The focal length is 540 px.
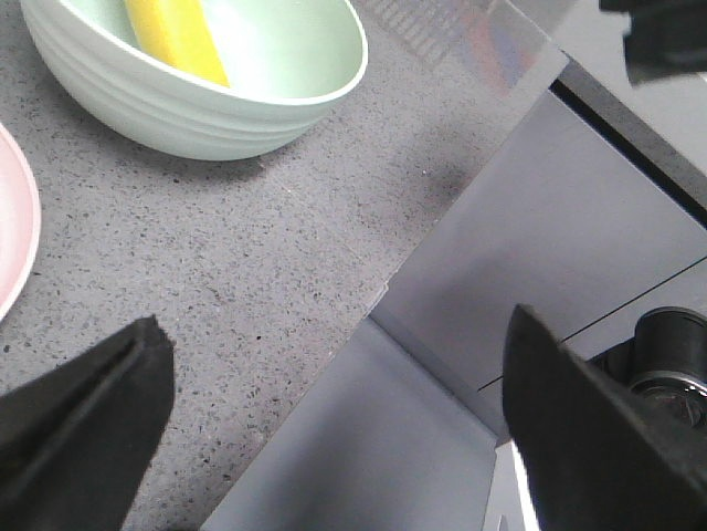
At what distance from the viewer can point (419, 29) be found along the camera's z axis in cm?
63.6

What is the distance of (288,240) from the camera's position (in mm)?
345

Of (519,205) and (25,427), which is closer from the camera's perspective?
(25,427)

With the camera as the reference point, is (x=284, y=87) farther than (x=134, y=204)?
Yes

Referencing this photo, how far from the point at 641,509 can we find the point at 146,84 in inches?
9.34

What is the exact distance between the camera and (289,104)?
264 millimetres

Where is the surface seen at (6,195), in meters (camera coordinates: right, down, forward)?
(-0.158, -0.021, 0.248)

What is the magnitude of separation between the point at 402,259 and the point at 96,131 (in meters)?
0.212

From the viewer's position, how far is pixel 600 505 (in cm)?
7.8

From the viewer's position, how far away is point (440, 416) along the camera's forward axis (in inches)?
49.57

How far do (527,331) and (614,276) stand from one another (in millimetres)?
949

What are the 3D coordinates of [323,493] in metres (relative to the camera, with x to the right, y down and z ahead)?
(-0.059, 0.473, 1.020)

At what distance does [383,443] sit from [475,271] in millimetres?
408

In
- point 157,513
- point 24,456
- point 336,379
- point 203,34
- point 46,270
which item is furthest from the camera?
point 336,379

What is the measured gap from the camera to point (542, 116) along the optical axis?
34.15 inches

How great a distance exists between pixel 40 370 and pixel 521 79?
640 mm

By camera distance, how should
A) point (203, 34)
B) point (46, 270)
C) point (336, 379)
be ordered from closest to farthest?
1. point (46, 270)
2. point (203, 34)
3. point (336, 379)

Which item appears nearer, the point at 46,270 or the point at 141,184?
the point at 46,270

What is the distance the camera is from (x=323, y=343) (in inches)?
12.28

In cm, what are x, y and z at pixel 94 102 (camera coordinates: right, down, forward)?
(-12.8, -6.8, 26.8)

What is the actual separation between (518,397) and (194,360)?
20.0cm

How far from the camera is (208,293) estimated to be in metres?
0.294

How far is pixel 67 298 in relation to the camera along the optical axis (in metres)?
0.256
